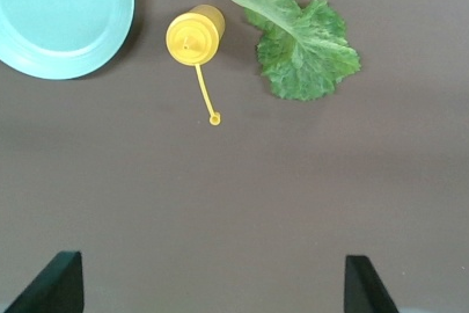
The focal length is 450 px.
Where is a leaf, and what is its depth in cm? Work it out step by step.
Pixel: (305, 52)
Endpoints: (257, 54), (342, 18)
Apparent size = √((342 − 257)² + (54 − 18)²) = 92 px
Physical size ≈ 10.9 cm
Depth = focal length × physical size ÷ apparent size = 450 × 10.9 ÷ 92 = 53.3 cm
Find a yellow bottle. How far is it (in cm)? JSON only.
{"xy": [196, 30], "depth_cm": 39.0}
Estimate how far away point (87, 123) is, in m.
0.57
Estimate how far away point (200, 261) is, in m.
0.63
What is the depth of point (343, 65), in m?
0.54
